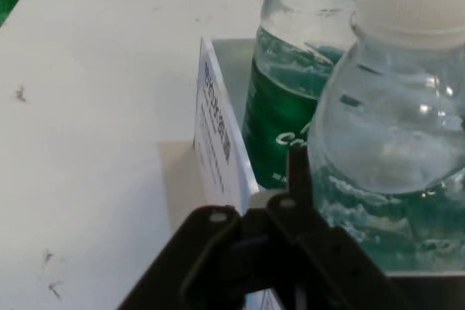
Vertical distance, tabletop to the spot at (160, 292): 6.2 inches
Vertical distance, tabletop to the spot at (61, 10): 0.0 inches
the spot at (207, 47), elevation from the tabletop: 3.1 inches
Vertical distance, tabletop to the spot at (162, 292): 6.2 inches
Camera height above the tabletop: 9.8 inches
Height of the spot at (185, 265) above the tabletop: 6.1 inches
